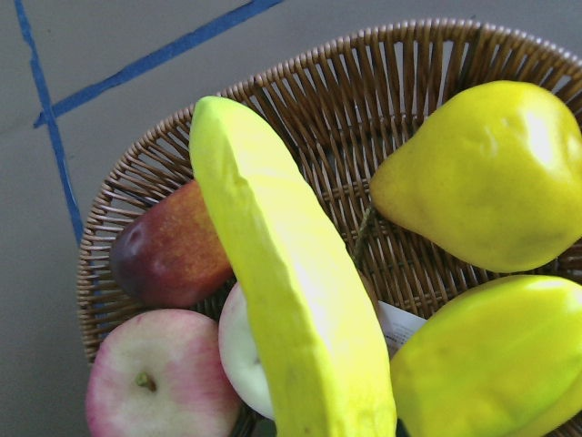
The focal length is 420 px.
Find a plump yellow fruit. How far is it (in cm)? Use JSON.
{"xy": [318, 336], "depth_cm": 10.2}
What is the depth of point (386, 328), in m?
0.236
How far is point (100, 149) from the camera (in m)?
0.306
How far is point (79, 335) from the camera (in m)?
0.321
